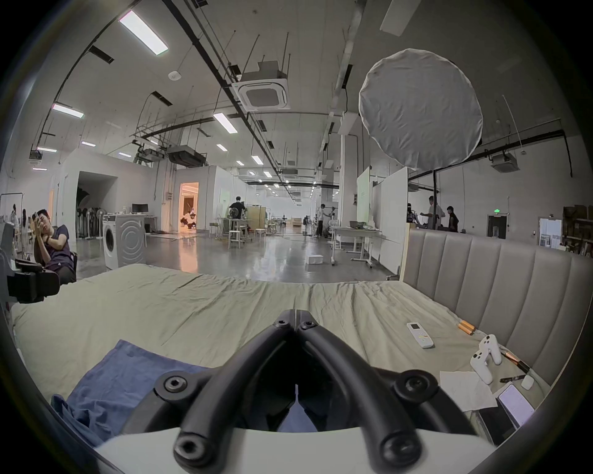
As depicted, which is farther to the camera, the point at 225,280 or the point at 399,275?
the point at 399,275

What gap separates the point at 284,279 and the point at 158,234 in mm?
6463

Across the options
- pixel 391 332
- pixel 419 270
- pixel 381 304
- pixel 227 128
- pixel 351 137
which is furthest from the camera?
pixel 351 137

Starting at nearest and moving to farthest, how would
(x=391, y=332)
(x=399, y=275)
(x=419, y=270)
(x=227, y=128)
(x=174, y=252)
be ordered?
1. (x=391, y=332)
2. (x=419, y=270)
3. (x=399, y=275)
4. (x=174, y=252)
5. (x=227, y=128)

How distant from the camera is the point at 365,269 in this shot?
305.6 centimetres

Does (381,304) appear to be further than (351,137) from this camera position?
No

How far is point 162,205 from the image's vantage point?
5.917 meters

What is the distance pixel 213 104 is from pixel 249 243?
452.5cm

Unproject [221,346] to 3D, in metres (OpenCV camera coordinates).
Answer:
(-0.214, 0.310, 0.407)

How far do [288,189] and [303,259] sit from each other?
435.7 centimetres

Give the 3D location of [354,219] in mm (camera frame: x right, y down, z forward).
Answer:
(1937, -593, 5667)

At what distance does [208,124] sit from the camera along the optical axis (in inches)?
214.47

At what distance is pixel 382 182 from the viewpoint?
336.6cm

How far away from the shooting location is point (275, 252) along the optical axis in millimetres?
4322

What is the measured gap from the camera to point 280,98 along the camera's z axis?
2.775 m

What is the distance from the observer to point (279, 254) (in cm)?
410.5

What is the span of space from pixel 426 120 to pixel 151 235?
7930 millimetres

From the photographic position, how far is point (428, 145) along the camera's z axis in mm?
819

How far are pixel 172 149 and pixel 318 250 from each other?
6.620 metres

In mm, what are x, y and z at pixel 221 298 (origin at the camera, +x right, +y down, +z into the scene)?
(-333, 275, 705)

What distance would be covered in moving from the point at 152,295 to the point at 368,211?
3.941m

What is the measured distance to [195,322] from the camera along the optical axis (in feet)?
1.613

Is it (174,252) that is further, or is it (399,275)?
(174,252)
